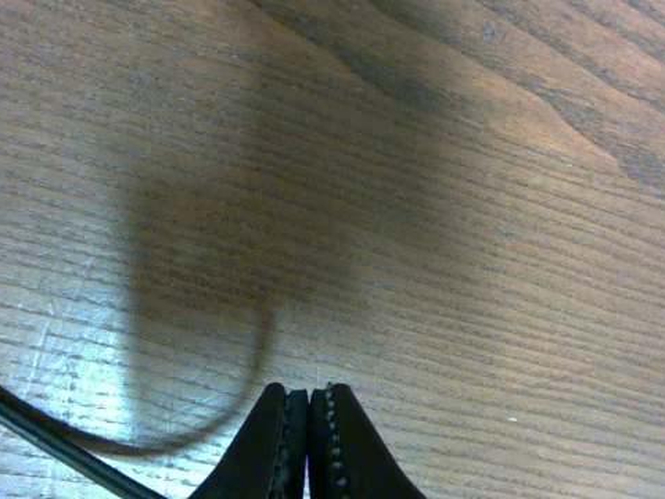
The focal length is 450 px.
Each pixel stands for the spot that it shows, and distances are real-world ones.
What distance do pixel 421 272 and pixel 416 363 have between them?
2.7cm

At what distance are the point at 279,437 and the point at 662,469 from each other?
0.159 m

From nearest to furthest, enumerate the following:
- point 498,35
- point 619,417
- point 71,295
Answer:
point 71,295 < point 498,35 < point 619,417

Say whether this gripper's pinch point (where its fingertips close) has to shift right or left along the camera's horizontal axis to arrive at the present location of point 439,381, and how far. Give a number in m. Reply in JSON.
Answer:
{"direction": "right", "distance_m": 0.038}

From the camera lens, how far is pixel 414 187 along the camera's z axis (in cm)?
13.1

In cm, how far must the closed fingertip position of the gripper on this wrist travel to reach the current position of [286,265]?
4.2

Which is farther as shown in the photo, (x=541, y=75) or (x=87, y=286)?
(x=541, y=75)

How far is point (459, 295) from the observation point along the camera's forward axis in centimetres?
13.7

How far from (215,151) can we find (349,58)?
0.147 ft

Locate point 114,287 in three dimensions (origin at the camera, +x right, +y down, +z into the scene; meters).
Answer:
(-0.057, 0.010, 0.113)

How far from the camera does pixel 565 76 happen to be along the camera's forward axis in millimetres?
140

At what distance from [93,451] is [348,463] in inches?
3.40

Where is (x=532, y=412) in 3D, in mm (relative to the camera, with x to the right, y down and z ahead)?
(64, 52, 146)

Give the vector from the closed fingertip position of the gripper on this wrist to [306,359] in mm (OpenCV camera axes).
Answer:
(-2, -3, 32)

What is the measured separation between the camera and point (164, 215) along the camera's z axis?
4.52 inches

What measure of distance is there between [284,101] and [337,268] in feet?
0.156

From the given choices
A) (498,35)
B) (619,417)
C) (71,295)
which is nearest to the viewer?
(71,295)

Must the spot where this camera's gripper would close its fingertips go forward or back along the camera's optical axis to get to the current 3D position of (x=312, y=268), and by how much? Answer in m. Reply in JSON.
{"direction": "forward", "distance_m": 0.031}

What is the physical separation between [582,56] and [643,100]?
26 mm

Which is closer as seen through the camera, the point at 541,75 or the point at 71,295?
the point at 71,295

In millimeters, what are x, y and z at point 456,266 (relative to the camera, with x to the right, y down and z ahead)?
(37, 5, 136)

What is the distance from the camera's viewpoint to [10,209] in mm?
106

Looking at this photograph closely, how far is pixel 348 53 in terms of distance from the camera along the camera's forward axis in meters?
0.123

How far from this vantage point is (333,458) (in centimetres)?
7.0

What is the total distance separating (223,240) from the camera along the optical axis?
0.391ft

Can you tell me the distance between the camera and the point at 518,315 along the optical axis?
0.142 metres
